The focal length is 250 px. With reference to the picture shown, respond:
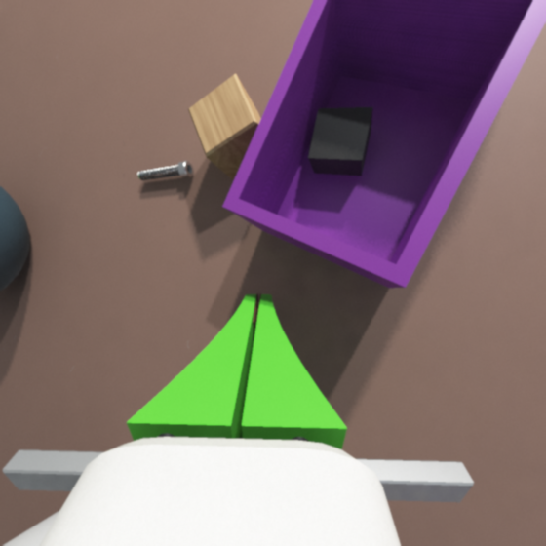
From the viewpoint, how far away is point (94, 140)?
24.6 cm

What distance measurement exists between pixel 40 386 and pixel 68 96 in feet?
0.99

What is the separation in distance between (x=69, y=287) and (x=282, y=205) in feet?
0.74

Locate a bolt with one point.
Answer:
(168,172)

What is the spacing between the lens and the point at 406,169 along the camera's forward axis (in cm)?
14.9

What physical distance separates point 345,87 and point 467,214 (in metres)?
0.11

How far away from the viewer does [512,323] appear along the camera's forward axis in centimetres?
13.0

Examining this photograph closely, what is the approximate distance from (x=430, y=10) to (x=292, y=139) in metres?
0.08

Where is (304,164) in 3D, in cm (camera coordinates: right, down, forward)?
(2.2, -7.4, 17.0)

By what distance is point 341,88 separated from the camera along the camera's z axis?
0.16 m

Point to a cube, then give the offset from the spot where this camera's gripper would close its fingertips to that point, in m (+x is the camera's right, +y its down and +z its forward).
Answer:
(225,125), offset (-0.020, -0.109, -0.008)

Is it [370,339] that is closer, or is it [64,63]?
[370,339]

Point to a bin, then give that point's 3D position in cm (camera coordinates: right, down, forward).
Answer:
(409,132), at (8.2, -8.5, 14.9)

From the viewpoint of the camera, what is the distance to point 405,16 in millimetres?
115

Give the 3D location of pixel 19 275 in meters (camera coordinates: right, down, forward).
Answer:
(-0.278, 0.003, 0.272)

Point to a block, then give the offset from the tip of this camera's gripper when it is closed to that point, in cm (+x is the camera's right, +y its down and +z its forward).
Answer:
(340, 140), offset (4.8, -9.4, -1.8)

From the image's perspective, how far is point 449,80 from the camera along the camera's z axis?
134 millimetres

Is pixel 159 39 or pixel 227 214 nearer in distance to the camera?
pixel 227 214

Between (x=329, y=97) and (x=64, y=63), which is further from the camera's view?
(x=64, y=63)

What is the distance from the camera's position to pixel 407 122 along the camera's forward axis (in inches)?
5.91

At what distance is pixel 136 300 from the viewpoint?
8.46 inches
